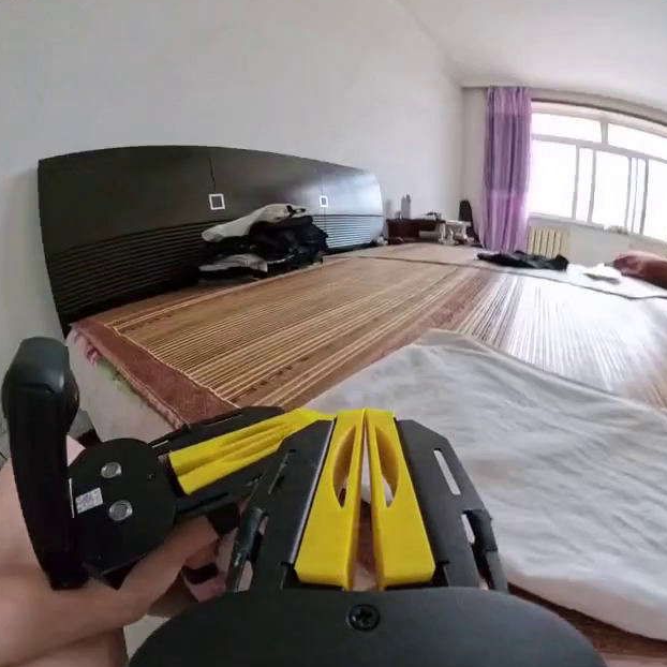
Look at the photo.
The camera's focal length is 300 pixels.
Q: Is the spot at pixel (298, 175) nearer to the point the photo was taken from than the spot at pixel (306, 312)? (yes/no)
A: no
Q: Less than 0.74 meters from the camera: is that where the spot at pixel (416, 282) is? (yes/no)
A: no
Q: Can you tell how far the spot at pixel (151, 211) is from the camera? A rough figure will do.
A: 1.20 meters
Q: Estimate depth: the spot at pixel (409, 192). A rough figure will do.
A: 3.25 meters
Q: Please report the distance between the lens and the spot at pixel (142, 221). A rough figure will do.
A: 1.17 meters
Q: From where this photo was taken, how far away is the spot at pixel (498, 369)? A rough figure will do.
A: 0.37 meters
Q: So how far is the spot at pixel (409, 192) from the spot at pixel (151, 211)? A rough figure will do.
A: 2.84 meters
